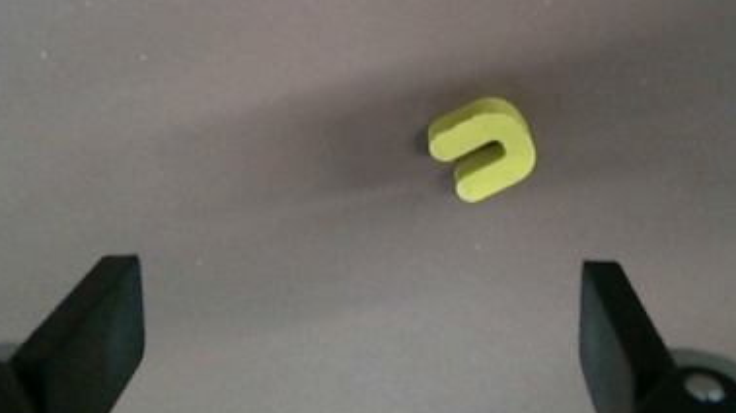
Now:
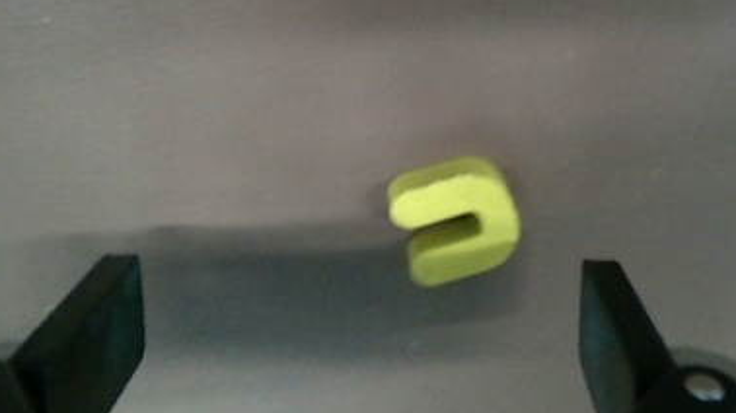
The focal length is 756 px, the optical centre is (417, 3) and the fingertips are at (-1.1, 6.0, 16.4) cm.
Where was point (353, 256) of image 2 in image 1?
[408, 188]
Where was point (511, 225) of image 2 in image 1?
[528, 144]
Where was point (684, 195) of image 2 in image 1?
[671, 94]
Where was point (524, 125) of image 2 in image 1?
[524, 62]
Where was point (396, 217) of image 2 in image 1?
[435, 154]
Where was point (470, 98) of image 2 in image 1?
[474, 52]
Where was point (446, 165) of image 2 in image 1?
[466, 108]
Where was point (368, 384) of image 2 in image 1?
[448, 282]
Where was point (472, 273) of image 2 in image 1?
[506, 186]
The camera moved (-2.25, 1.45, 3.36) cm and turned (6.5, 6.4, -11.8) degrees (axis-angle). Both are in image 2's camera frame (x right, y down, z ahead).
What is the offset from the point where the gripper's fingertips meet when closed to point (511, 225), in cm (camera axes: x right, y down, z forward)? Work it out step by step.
Match in image 1: (528, 144)
Lens distortion: small
With the camera's turn undone = (528, 144) rotated by (-6.5, -6.4, 11.8) degrees = (405, 245)
Shift in x = 405 - 511 = -106 px
Pixels from centre = 405 - 417 = -12 px
Depth = (focal length × move right - pixels from centre × move ahead) / shift = (756 × (-2.25) - (-12) × 3.36) / (-106) = (-1701 - (-40.32)) / (-106) = -1660.68 / (-106) = 15.7 cm
Right of the camera = (x - centre x) × depth / focal length = (511 - 417) × 15.7 / 756 = 2.0 cm
Down from the camera = (y - centre y) × depth / focal length = (225 - 3) × 15.7 / 756 = 4.6 cm
Offset = (right, down, depth) - fingertips = (2.0, 4.6, 15.7) - (-1.1, 6.0, 16.4) = (3.1, -1.4, -0.7) cm
Would closing now pinch that exact spot? maybe
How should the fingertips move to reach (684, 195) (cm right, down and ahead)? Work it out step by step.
Match in image 1: (671, 94)
Lens distortion: small
With the camera's turn undone = (671, 94) rotated by (-6.5, -6.4, 11.8) degrees = (553, 220)
Shift in x = 553 - 684 = -131 px
Pixels from centre = 553 - 417 = 136 px
Depth = (focal length × move right - pixels from centre × move ahead) / shift = (756 × (-2.25) - 136 × 3.36) / (-131) = (-1701 - 456.96) / (-131) = -2157.96 / (-131) = 16.5 cm
Right of the camera = (x - centre x) × depth / focal length = (684 - 417) × 16.5 / 756 = 5.8 cm
Down from the camera = (y - centre y) × depth / focal length = (195 - 3) × 16.5 / 756 = 4.2 cm
Offset = (right, down, depth) - fingertips = (5.8, 4.2, 16.5) - (-1.1, 6.0, 16.4) = (6.9, -1.8, 0.1) cm
Would closing now pinch that exact spot? no
